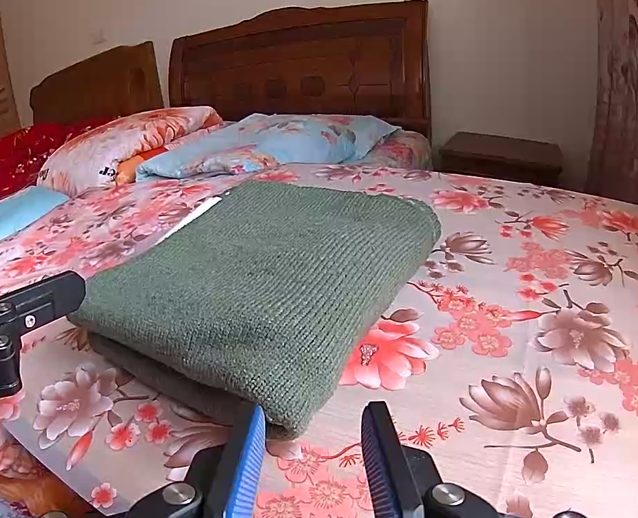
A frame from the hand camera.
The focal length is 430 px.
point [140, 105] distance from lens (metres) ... 2.52
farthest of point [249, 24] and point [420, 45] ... point [249, 24]
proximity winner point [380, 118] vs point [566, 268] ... point [566, 268]
